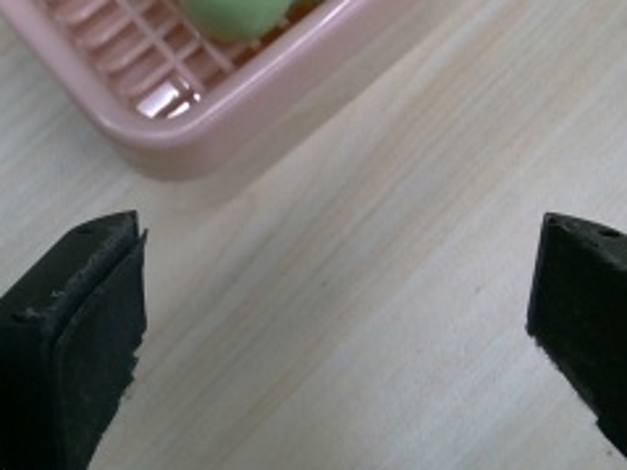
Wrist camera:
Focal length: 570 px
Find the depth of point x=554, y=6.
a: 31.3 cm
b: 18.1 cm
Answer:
b: 18.1 cm
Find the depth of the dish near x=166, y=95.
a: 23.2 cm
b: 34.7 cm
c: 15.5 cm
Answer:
c: 15.5 cm
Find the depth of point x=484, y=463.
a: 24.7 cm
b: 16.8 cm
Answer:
b: 16.8 cm
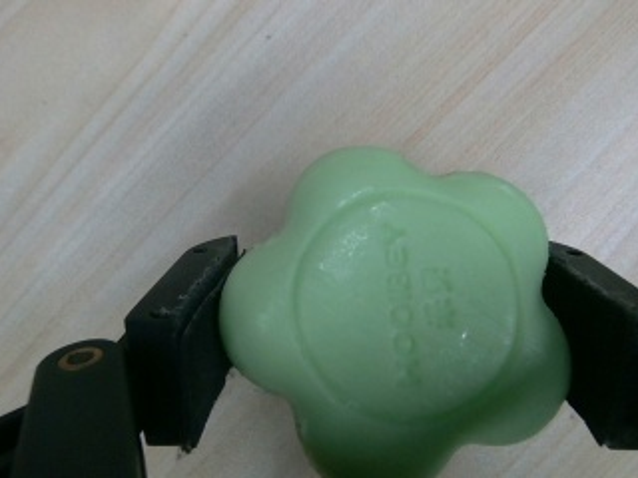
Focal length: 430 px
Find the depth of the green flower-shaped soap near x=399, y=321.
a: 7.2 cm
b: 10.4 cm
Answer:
a: 7.2 cm
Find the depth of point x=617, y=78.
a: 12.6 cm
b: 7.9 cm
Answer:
a: 12.6 cm
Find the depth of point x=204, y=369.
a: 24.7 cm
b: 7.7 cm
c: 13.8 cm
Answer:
b: 7.7 cm
